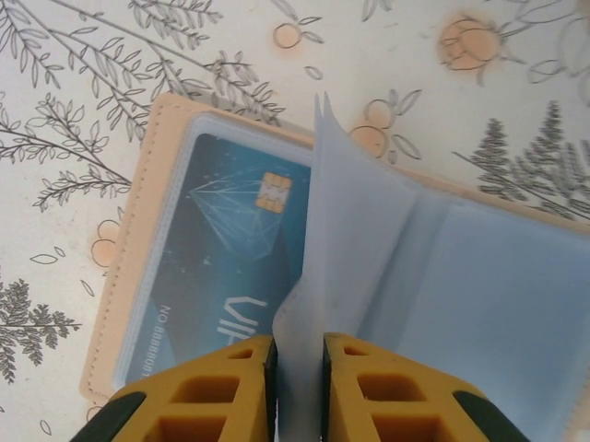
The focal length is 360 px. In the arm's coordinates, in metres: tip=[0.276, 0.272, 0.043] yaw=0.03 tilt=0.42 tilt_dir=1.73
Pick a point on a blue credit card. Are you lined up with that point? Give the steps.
Blue credit card: pixel (232, 258)
Where the gripper would land: (298, 352)
Offset right in the picture ≈ -0.022 m
Offset up in the picture ≈ 0.021 m
Picture right, in the arm's axes = (cos(yaw), sin(yaw)) = (cos(0.03), sin(0.03)) = (1.000, 0.030)
Picture up, in the arm's axes = (-sin(yaw), cos(yaw)) = (-0.030, 1.000)
Move = offset right * picture right + offset up * picture up = -0.022 * (1.000, 0.030) + 0.021 * (-0.030, 1.000) = (-0.023, 0.020) m
Goal = tip + move = (0.276, 0.272) + (-0.023, 0.020) = (0.253, 0.292) m
Distance to move = sqrt((-0.023)^2 + 0.020^2) = 0.030 m
Lined up (within 0.02 m)? 0.030 >= 0.02, so no
